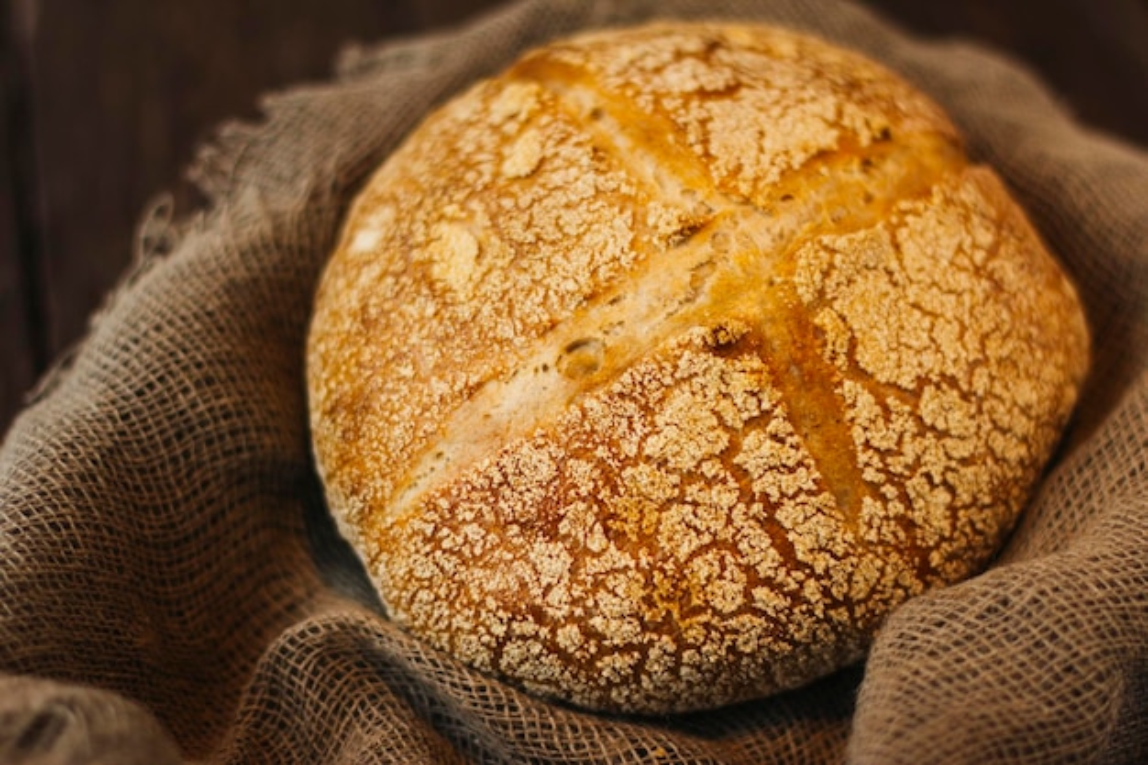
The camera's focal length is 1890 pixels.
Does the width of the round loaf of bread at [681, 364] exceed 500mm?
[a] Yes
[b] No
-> [b]
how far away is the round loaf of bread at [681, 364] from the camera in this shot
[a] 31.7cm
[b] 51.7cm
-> [b]
